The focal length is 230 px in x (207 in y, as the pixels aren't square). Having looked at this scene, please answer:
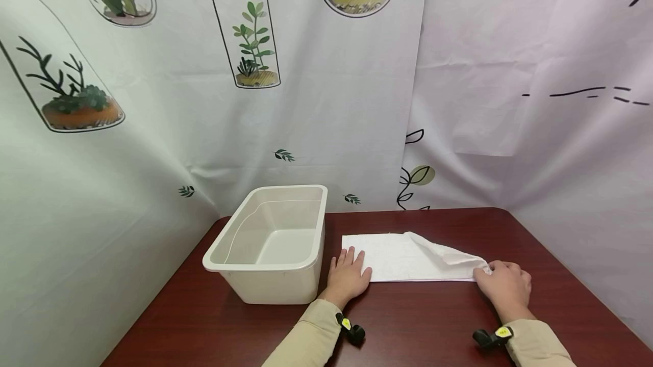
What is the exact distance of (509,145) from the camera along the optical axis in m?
0.595

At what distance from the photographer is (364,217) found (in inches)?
33.41

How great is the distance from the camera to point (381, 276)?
57.0cm

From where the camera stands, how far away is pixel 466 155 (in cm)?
66.8

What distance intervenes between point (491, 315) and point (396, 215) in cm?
40.3

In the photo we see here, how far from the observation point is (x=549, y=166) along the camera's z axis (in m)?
0.558

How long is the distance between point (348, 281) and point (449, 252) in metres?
0.244

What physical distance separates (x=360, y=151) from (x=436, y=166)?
0.790ft

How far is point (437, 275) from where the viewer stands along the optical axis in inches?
21.93

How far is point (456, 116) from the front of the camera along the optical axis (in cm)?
62.1

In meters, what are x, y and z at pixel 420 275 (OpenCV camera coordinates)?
(0.213, 0.242, 0.562)

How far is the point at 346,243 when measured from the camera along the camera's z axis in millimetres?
684

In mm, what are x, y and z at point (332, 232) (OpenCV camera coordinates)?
(2, 173, 762)

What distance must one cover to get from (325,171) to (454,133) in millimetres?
387

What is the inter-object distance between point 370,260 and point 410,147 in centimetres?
37.2

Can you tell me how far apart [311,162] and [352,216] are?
0.940 feet

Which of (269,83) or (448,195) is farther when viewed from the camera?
(448,195)

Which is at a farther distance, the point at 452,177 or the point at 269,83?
the point at 452,177

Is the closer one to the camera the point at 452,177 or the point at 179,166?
the point at 179,166

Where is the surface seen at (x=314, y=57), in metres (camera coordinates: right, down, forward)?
(-0.040, -0.333, 0.554)

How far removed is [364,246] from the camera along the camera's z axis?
0.659m
